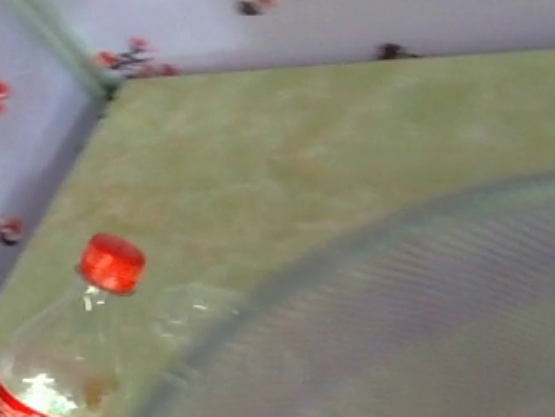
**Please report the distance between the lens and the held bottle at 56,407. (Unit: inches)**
Approximately 12 inches.

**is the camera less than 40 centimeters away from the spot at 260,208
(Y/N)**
N.

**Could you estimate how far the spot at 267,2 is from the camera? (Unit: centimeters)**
Approximately 68 centimeters.

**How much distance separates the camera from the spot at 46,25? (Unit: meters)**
Approximately 0.82 meters.

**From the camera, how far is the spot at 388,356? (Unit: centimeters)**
Approximately 22 centimeters.

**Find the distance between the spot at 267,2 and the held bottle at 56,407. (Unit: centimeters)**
Approximately 49 centimeters.

